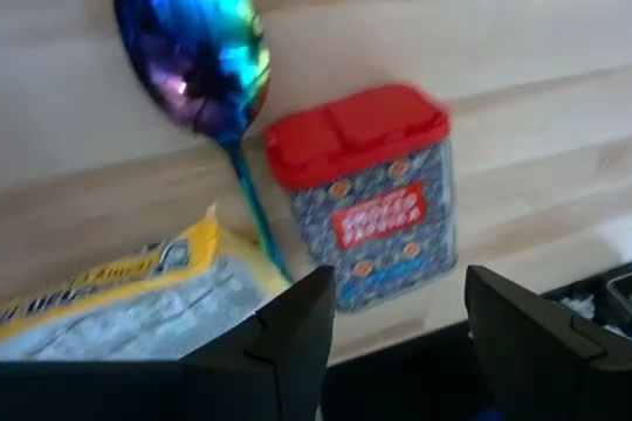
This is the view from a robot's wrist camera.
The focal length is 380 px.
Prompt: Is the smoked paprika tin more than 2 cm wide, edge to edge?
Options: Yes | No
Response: Yes

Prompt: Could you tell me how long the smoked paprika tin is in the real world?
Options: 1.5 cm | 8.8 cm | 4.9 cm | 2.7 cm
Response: 8.8 cm

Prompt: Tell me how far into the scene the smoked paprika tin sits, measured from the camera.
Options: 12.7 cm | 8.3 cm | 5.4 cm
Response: 12.7 cm

